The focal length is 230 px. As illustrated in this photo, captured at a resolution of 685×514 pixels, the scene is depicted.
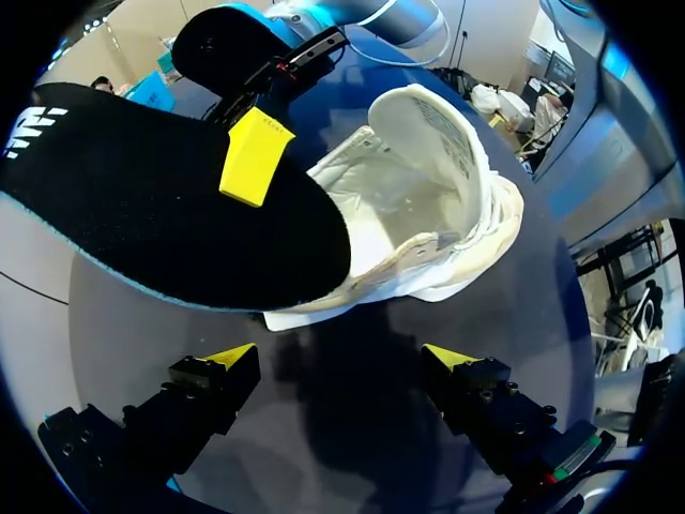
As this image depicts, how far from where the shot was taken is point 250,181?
83mm

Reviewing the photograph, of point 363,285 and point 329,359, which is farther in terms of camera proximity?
point 329,359

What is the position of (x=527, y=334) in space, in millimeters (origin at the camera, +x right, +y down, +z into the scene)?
(211, 82, 181)

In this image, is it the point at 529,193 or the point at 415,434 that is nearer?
the point at 415,434

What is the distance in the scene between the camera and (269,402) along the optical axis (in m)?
0.177

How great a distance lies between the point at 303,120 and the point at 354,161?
0.227m

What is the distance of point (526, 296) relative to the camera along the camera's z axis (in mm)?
195

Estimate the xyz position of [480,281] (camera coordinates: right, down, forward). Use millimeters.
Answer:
(146, 20, 205)

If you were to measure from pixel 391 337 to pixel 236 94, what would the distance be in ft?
0.762

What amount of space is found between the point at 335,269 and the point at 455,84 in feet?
7.658

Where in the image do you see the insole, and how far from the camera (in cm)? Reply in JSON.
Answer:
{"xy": [161, 203], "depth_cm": 5.4}

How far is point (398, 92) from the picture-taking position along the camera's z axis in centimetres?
7.4

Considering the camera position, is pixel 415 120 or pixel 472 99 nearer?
pixel 415 120

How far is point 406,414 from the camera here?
0.168m

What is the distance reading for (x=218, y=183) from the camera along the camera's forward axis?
0.246ft

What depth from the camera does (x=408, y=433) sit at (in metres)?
0.161

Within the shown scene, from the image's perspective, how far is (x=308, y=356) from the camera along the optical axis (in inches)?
7.52

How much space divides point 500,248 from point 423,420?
173 mm
